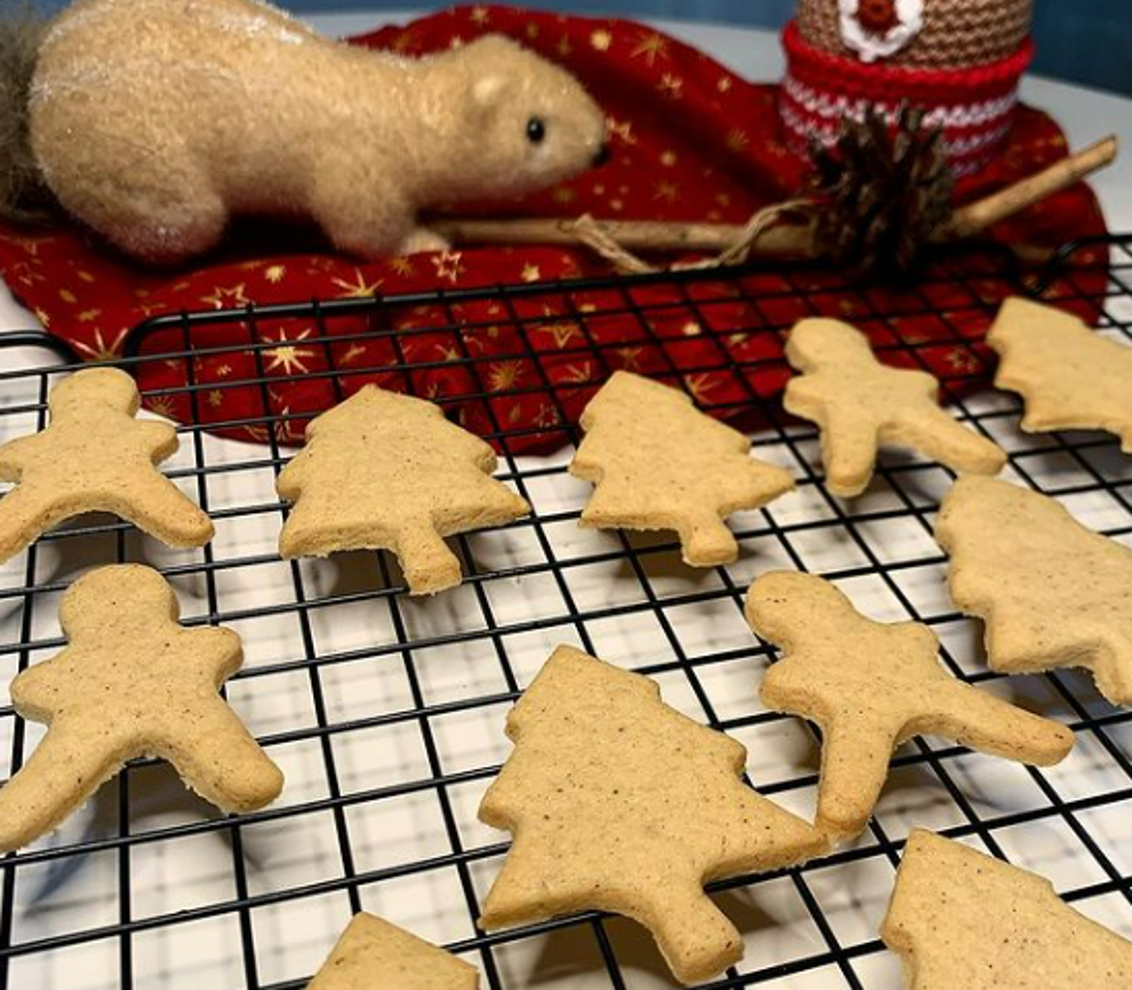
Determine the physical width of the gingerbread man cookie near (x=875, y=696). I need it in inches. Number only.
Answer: 1.8
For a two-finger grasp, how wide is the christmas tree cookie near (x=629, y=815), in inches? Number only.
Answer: 2.2
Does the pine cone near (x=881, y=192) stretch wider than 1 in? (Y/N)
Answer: Y
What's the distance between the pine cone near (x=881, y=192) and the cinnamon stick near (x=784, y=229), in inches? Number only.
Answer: 1.3
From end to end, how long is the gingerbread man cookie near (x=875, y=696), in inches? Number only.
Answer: 2.8
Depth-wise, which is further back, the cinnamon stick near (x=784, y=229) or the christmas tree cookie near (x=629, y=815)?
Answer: cinnamon stick
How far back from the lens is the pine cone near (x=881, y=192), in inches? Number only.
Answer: 21.7
